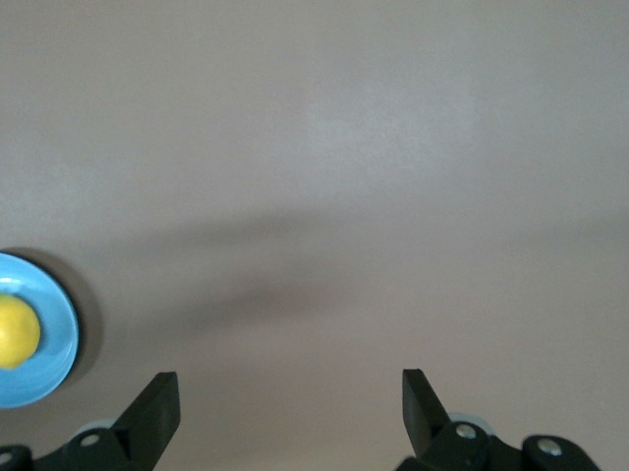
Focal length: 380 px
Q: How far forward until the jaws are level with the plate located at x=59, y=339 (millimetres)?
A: 306 mm or so.
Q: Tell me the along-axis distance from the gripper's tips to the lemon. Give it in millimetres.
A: Approximately 266 mm.
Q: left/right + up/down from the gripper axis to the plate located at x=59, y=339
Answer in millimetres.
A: Move the gripper 312 mm left and 105 mm down.
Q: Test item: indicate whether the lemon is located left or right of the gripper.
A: Left, that's it.
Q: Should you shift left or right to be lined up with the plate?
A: I'm going with left.
